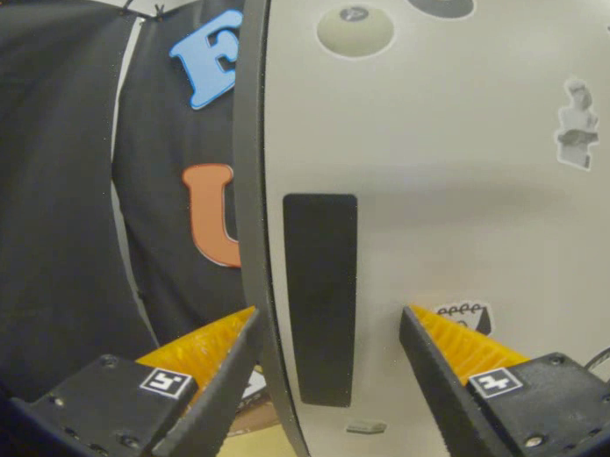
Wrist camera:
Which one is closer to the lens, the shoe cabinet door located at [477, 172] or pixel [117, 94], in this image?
The shoe cabinet door located at [477, 172].

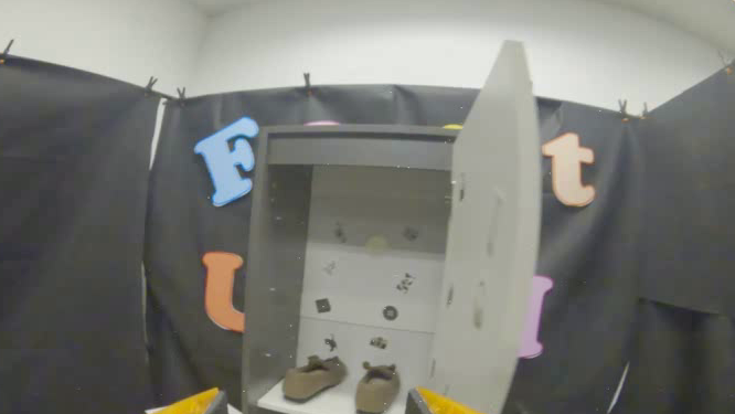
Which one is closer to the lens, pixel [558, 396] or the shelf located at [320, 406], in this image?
The shelf located at [320, 406].

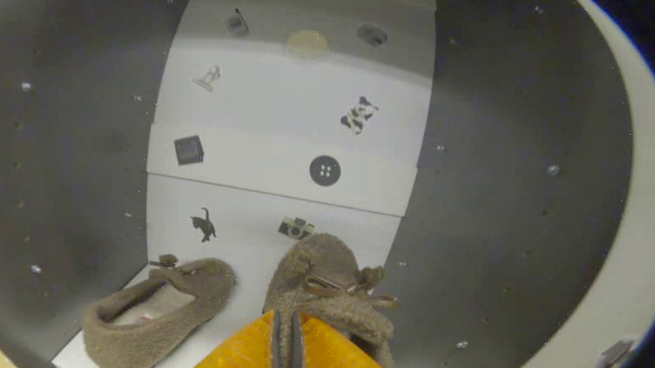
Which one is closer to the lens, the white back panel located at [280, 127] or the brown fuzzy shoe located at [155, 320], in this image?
The brown fuzzy shoe.

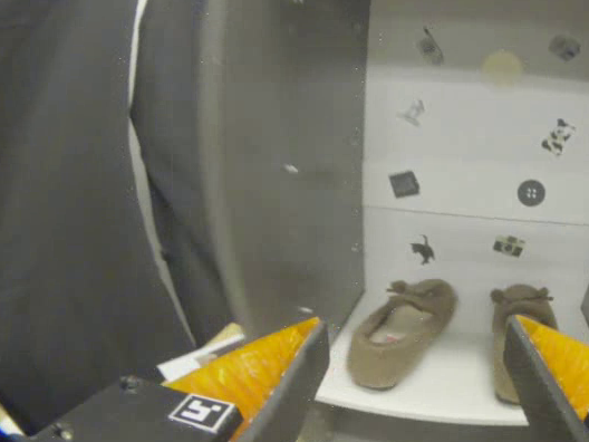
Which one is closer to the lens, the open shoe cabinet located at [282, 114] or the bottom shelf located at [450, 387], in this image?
The open shoe cabinet.

